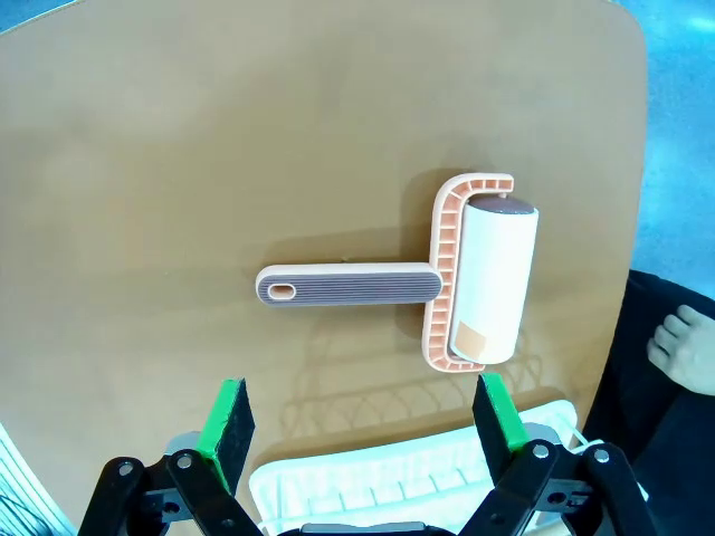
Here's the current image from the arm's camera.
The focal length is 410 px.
In three-dimensional space, how far apart are the point at (514, 107) and the roller @ (446, 274)?
A: 78 millimetres
B: 121 millimetres
-> B
In three-dimensional space, how far apart are the point at (83, 420) and the point at (469, 142)?
A: 790 millimetres
B: 364 millimetres
C: 78 millimetres
D: 168 millimetres
-> B
In three-dimensional space, how far apart are the point at (456, 111) and the point at (179, 168)?
A: 614 millimetres
B: 172 millimetres
C: 325 millimetres
-> B
